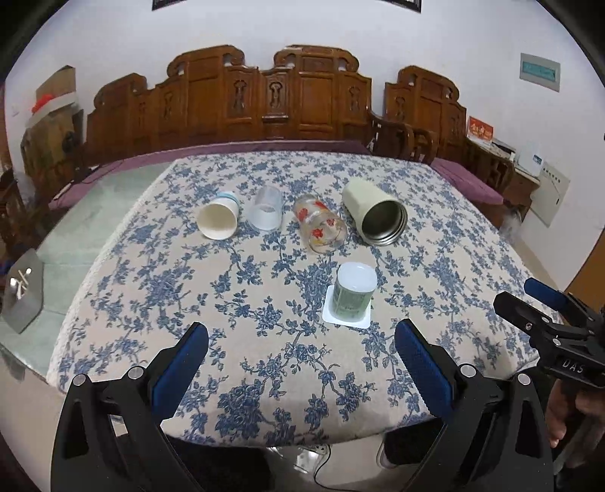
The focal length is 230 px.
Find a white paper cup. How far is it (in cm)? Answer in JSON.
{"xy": [218, 220], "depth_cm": 37.5}
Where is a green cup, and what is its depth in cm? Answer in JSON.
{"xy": [353, 292], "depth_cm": 24.7}
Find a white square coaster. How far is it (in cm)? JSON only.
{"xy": [362, 322], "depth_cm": 28.4}
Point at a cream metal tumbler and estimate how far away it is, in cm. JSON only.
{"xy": [374, 217], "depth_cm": 41.3}
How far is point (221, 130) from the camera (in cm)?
122.8
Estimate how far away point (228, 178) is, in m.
0.58
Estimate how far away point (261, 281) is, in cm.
32.6
